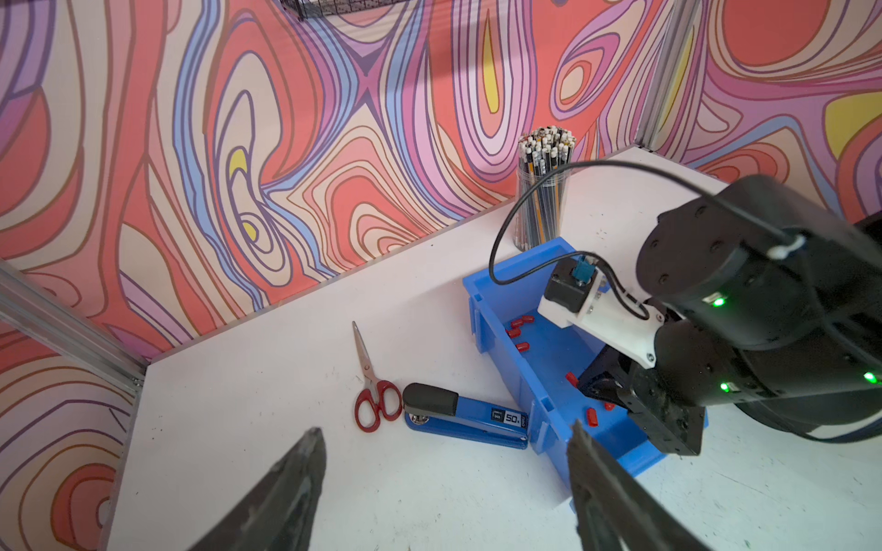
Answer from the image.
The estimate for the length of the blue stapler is 140 mm.
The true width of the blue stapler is 49 mm.
